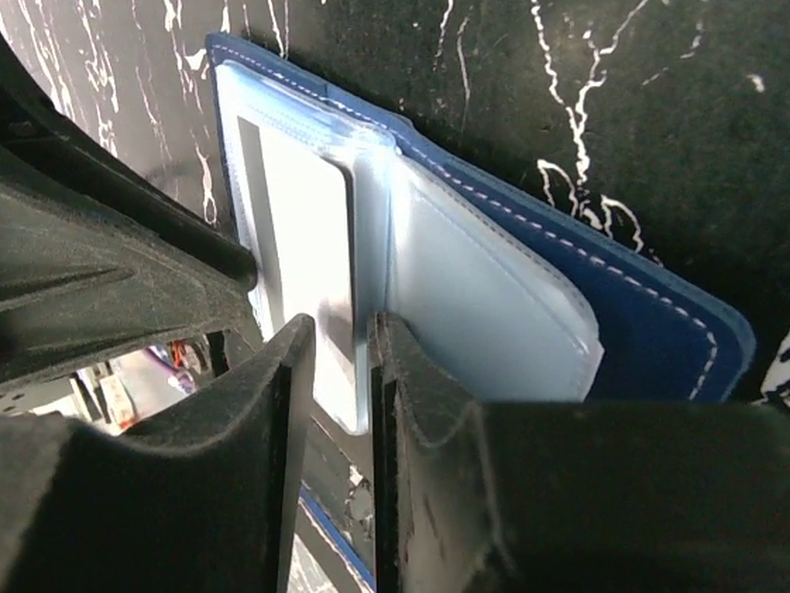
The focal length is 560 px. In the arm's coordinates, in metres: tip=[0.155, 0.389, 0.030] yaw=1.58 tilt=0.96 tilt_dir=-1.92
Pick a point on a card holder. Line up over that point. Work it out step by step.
Card holder: at (436, 225)
Going straight down, the gripper lands at: (340, 321)
Offset right in the image ≈ 0.028 m
Offset up in the image ≈ 0.043 m
Image right, in the arm's axes = (cos(yaw), sin(yaw)) = (cos(1.58), sin(1.58)) = (-0.009, 1.000)
Image up, in the arm's axes = (-sin(yaw), cos(yaw)) = (-1.000, -0.009)
Move = offset right × image right + offset up × image up = 0.028 × (-0.009, 1.000) + 0.043 × (-1.000, -0.009) = (-0.043, 0.028) m
Target = tip + move = (0.155, 0.389) + (-0.043, 0.028) = (0.112, 0.417) m
Length of the move = √((-0.043)² + 0.028²) = 0.051 m
Lined up before moving (within 0.02 m)? 0.051 ≥ 0.02, so no
